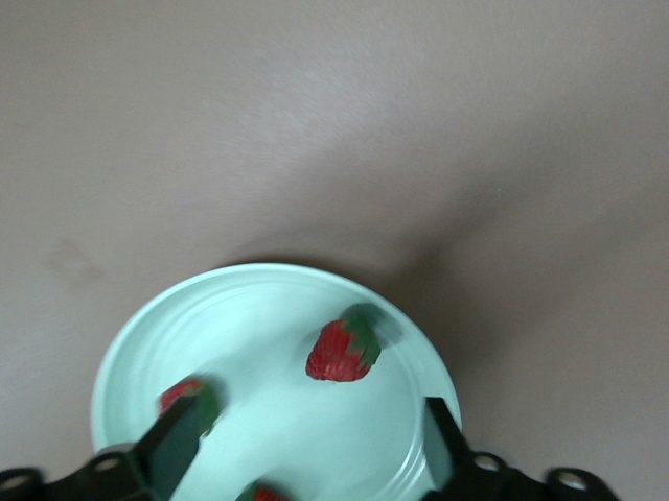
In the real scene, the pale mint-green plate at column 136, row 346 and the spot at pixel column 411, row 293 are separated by 15.2 cm, point to point.
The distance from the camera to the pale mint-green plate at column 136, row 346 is 21.8 cm.
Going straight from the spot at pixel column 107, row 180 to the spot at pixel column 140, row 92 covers 5.0 cm.
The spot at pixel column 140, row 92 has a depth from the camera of 20.6 cm.
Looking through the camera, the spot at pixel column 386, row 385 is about 22.8 cm away.
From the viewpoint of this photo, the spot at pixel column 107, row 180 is 21.7 cm away.
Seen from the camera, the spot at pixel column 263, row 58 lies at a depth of 20.1 cm.
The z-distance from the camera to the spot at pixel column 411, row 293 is 22.4 cm.
